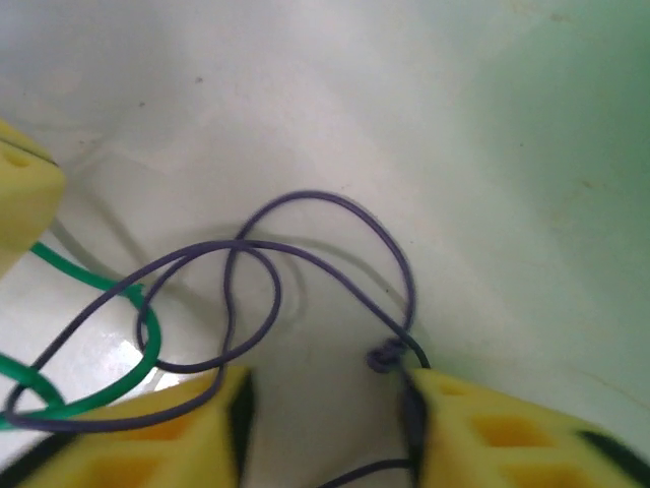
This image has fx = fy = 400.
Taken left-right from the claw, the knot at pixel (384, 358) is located 1.3 centimetres right.
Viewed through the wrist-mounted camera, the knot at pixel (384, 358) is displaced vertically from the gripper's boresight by 0.6 centimetres up.
